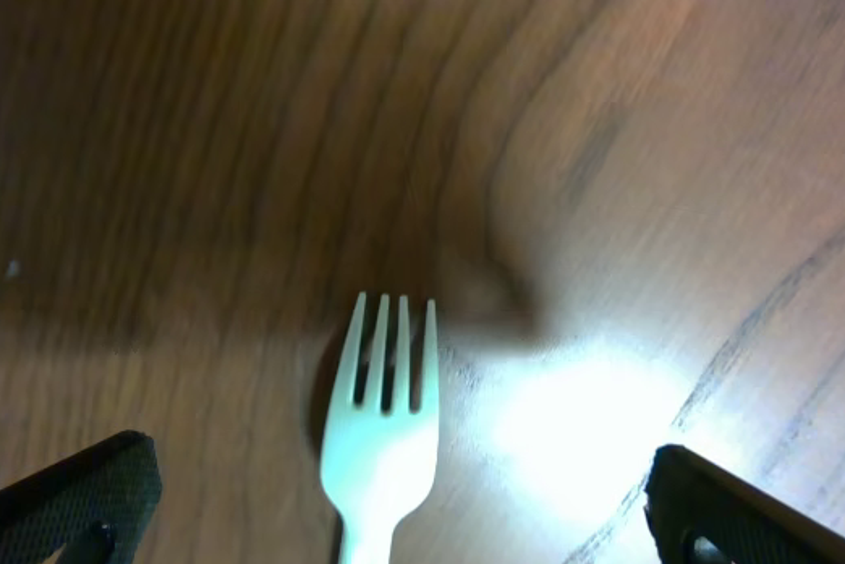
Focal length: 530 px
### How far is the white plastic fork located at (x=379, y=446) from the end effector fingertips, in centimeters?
2.0 centimeters.

